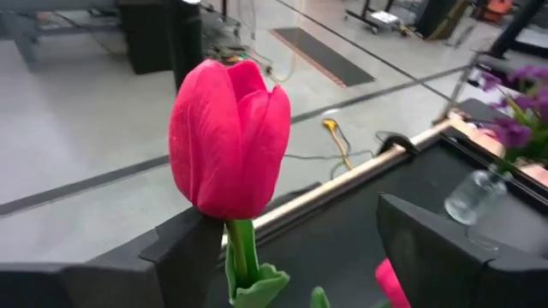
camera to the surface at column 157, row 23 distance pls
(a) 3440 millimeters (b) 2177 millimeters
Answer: (b)
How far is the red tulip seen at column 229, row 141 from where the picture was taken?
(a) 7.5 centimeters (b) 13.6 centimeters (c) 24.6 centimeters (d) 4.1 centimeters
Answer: (a)
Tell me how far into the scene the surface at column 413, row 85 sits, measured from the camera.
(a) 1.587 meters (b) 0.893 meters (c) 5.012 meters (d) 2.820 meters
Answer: (d)
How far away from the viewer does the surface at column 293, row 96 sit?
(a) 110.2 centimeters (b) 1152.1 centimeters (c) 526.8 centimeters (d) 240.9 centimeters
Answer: (d)
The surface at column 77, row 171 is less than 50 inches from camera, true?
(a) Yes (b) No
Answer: (b)
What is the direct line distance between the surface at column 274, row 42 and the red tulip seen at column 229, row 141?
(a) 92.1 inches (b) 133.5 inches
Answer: (b)
